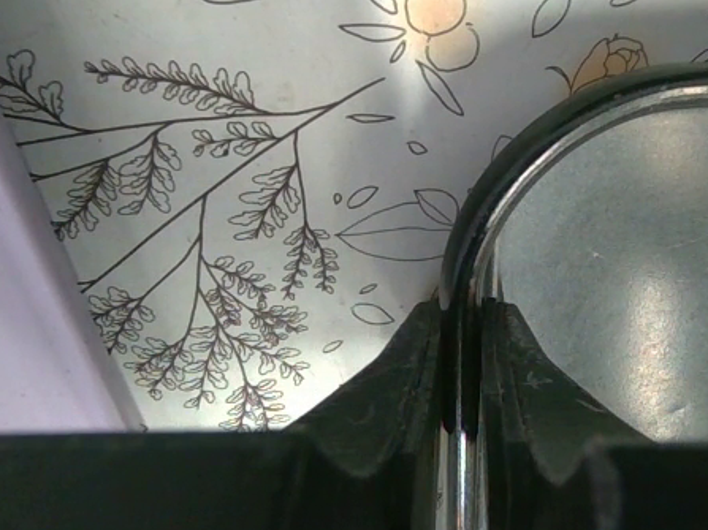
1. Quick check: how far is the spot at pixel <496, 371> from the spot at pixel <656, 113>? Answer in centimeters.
6.9
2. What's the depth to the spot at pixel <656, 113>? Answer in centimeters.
12.8
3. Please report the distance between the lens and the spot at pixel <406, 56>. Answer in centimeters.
11.7
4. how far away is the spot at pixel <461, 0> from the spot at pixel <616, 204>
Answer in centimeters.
5.7
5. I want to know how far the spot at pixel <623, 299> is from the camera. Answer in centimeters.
15.5
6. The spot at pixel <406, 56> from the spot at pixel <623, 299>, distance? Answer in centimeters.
8.0
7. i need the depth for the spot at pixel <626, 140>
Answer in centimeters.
13.1
